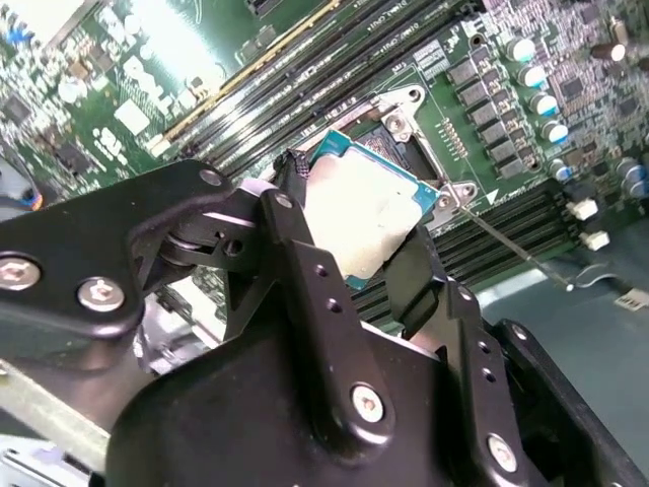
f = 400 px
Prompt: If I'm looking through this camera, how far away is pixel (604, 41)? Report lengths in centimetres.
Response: About 16.3 cm.

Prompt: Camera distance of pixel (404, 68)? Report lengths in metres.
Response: About 0.173 m.

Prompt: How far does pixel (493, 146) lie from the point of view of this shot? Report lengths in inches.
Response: About 7.2 in.

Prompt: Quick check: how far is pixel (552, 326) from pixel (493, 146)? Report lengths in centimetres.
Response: About 9.2 cm.

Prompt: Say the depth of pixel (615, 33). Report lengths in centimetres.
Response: About 16.0 cm.

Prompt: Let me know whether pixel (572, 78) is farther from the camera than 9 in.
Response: No.

